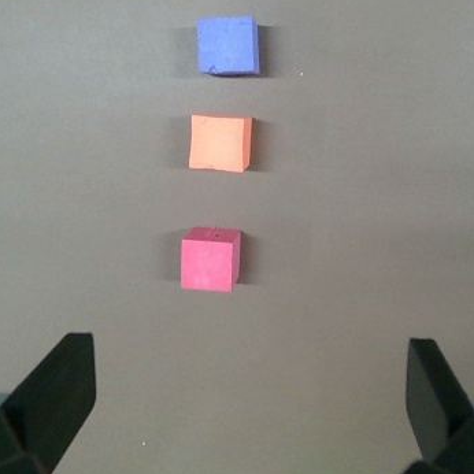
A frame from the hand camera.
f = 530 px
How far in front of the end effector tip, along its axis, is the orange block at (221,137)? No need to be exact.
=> The orange block at (221,137) is 43 cm ahead.
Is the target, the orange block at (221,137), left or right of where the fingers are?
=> Easy: left.
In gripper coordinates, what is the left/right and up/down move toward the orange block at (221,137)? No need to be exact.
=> Go 6 cm left and 6 cm up.
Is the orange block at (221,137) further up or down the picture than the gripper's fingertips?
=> The orange block at (221,137) is further up in the picture.
